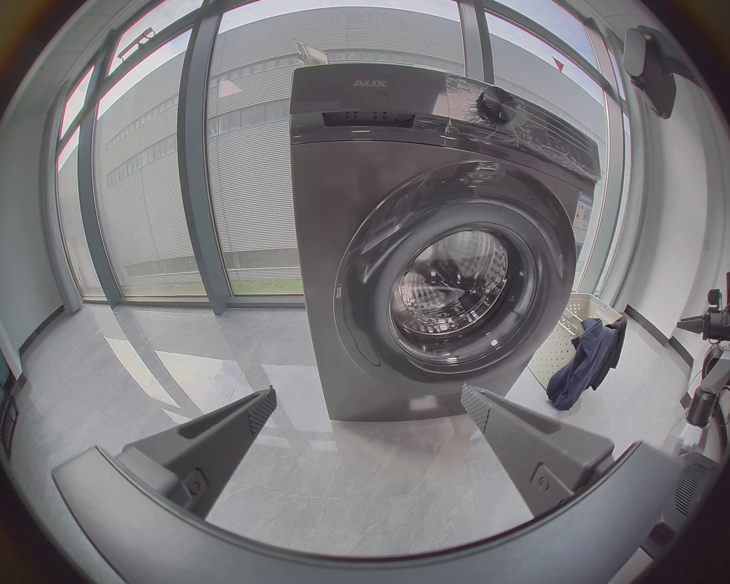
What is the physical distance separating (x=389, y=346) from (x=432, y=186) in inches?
11.16

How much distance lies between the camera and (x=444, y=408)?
20.90 inches

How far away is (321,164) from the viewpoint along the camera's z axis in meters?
0.24

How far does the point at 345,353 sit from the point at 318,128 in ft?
1.30

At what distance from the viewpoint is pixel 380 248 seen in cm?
27.1

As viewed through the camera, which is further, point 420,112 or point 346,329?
point 346,329

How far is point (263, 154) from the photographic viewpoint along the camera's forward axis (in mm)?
811

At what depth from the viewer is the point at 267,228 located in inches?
39.27

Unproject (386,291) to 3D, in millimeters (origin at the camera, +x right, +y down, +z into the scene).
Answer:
(35, 0, 317)

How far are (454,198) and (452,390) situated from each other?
417 mm

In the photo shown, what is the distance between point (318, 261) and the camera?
0.31m

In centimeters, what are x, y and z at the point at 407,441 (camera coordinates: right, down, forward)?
(13.3, 45.9, 51.0)

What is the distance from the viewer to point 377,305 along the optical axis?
1.065 feet

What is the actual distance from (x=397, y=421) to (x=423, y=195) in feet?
2.11

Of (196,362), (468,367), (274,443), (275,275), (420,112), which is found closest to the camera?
(420,112)

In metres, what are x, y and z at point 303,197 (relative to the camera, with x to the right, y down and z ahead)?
(-0.087, -0.136, 0.261)

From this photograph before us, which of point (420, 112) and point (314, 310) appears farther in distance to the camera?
point (314, 310)

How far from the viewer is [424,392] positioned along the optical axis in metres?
0.42

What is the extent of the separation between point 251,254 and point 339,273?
1.02 meters

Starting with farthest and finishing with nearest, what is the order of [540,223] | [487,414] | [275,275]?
[275,275] → [540,223] → [487,414]

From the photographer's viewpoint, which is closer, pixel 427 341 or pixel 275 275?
pixel 427 341

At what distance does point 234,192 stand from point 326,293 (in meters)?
1.01

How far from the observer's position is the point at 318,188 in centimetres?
25.5
